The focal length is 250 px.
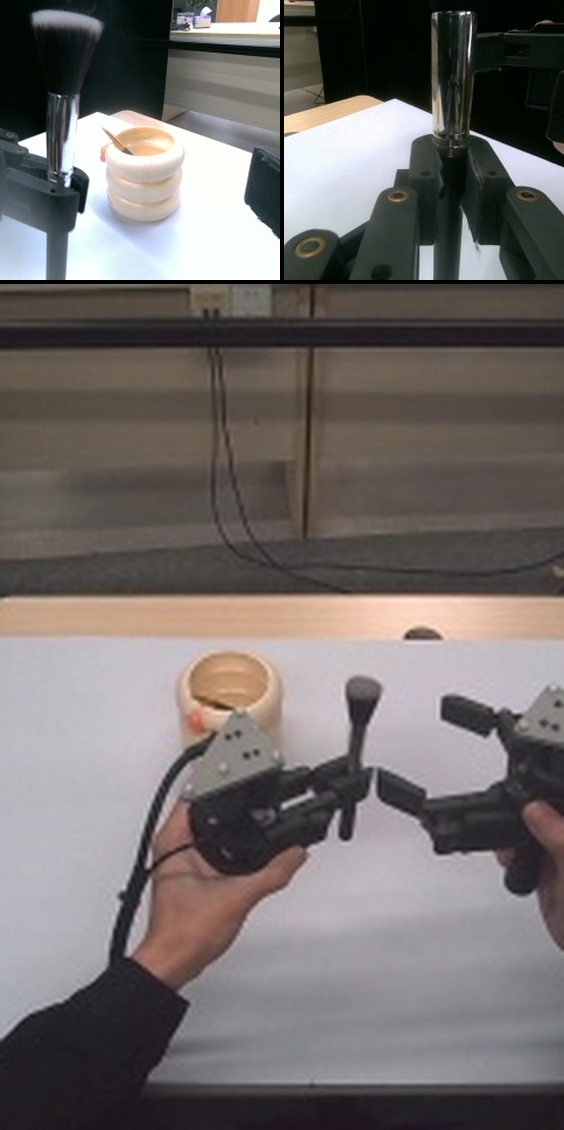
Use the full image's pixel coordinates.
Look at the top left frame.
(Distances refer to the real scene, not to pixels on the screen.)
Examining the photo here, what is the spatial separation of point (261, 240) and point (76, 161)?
308 millimetres

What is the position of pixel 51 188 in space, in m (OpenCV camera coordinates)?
(-0.040, 0.022, 0.111)

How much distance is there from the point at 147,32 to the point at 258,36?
1.733 feet

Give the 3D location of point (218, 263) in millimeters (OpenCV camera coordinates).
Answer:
(84, 133, 288)

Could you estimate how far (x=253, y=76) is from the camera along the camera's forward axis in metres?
1.41

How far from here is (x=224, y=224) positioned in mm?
337

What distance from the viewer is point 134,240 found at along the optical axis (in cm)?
31.0

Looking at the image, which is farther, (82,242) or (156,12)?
(156,12)

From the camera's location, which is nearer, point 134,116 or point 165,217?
point 165,217

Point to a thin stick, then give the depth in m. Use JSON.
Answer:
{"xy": [116, 141], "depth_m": 0.323}

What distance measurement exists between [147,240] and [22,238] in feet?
0.52

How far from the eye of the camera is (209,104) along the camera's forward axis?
1630 mm

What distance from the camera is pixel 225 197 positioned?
1.251 ft

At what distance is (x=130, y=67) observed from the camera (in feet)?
4.21

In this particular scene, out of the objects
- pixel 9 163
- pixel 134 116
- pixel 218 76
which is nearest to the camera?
pixel 9 163

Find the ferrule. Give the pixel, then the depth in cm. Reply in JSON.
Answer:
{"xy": [62, 140], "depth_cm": 10.7}

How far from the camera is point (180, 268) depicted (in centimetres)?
28.0

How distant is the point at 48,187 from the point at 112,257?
21.0cm

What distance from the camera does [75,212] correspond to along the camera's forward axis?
0.387ft
